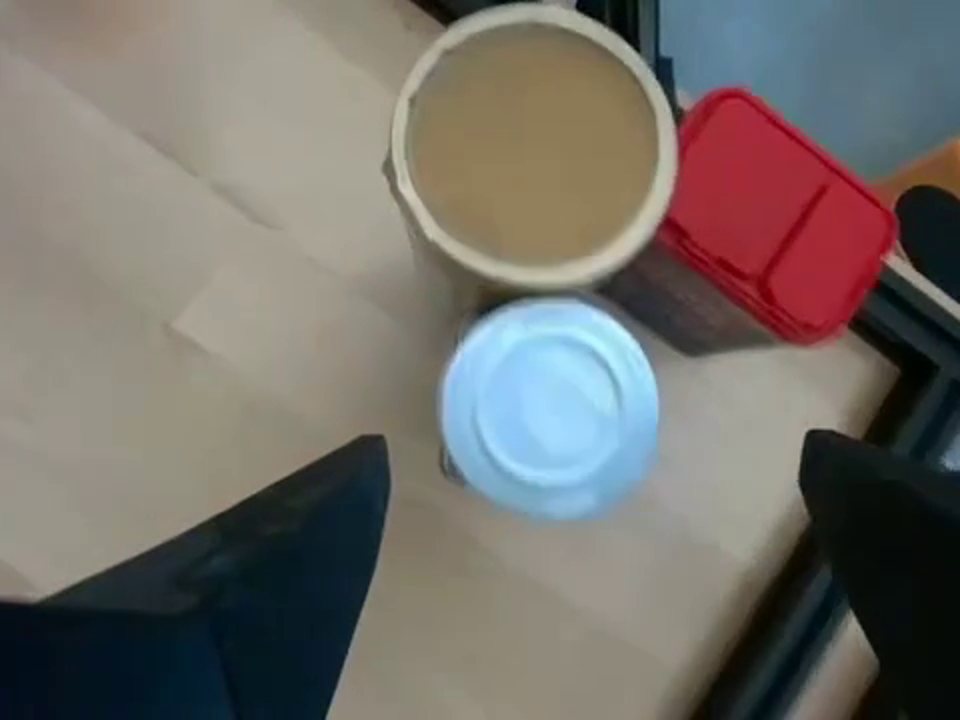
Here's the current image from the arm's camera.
- side-to-side offset of the white lid at (x=549, y=393) from fingertips
In m, please.
- left: 0.006 metres
- The white lid at (x=549, y=393): how far in front of the fingers, along the direction the hand points, in m?
- 0.022 metres
- Vertically, in the tool's frame, how far is it from the tool tip's line to the white lid at (x=549, y=393), in m?
- up: 0.005 metres
